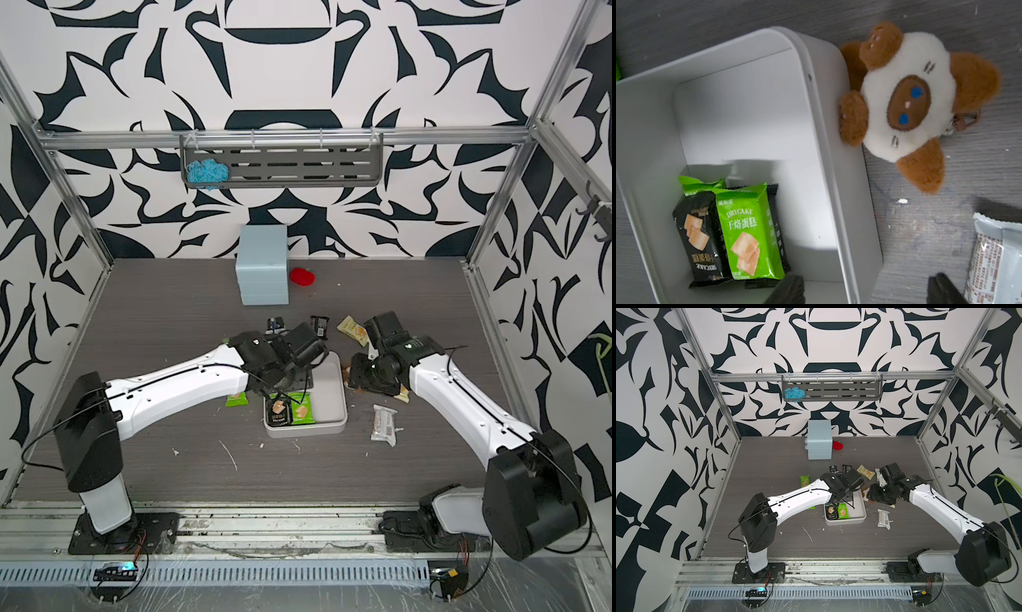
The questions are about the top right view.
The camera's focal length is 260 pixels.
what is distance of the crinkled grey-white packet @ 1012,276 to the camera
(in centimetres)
14.4
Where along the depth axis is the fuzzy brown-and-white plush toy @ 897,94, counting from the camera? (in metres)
0.137
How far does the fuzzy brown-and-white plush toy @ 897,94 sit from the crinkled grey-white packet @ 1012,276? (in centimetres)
13.0
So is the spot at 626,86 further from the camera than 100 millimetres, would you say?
Yes.
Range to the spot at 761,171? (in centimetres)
24.3
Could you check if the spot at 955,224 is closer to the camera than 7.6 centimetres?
No.
